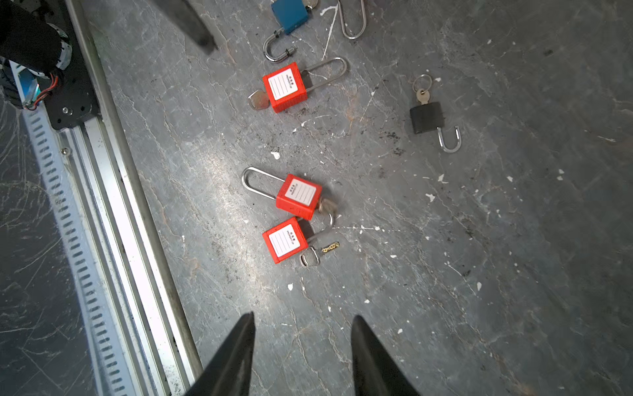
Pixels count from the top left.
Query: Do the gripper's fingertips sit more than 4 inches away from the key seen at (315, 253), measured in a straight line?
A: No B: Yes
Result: B
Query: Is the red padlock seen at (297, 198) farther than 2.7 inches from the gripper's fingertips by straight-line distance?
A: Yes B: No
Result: A
